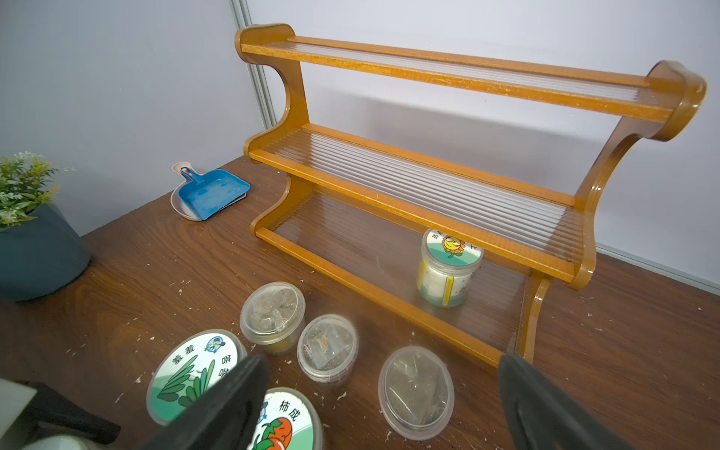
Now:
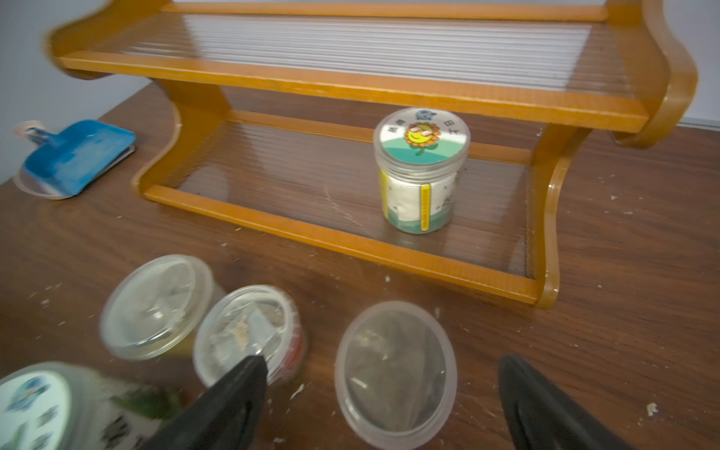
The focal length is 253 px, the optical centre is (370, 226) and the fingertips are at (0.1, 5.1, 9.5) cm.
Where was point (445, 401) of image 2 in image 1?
[444, 415]
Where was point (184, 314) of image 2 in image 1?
[287, 323]
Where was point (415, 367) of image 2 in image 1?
[429, 391]
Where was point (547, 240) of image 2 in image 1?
[528, 334]
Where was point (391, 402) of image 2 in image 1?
[411, 407]
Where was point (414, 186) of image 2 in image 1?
[443, 276]
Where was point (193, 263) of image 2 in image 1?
[296, 290]
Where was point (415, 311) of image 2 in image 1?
[433, 357]
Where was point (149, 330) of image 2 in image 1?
[264, 327]
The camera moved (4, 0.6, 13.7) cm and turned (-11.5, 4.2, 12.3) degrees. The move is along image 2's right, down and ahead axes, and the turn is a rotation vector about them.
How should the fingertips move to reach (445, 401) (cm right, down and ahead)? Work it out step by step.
In image 1: (444, 415)
Lens distortion: small, but non-square pixels can throw off triangulation
Estimated depth ≈ 16.1 cm
Right of the camera ≈ 4.8 cm
Down from the camera ≈ 10.4 cm
From the fingertips = (right, down, depth) - fingertips = (4.8, 10.4, 16.1) - (0.1, 5.1, 9.5) = (4.7, 5.3, 6.6) cm
Would the fingertips close on that exact spot? no
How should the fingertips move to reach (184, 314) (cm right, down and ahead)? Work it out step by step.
In image 1: (287, 323)
Lens distortion: small
Without the rotation = (287, 323) rotated by (11.5, -4.2, -12.3) degrees = (288, 287)
Shift in x = 288 - 184 = 104 px
Pixels from centre = 288 - 370 = -82 px
Depth = (focal length × move right - pixels from centre × move ahead) / shift = (253 × 4 - (-82) × 13.7) / 104 = (1012 - (-1123.4)) / 104 = 2135.4 / 104 = 20.5 cm
Right of the camera ≈ -15.2 cm
Down from the camera ≈ 6.7 cm
From the fingertips = (right, down, depth) - fingertips = (-15.2, 6.7, 20.5) - (0.1, 5.1, 9.5) = (-15.3, 1.6, 11.0) cm
Would the fingertips close on that exact spot? no
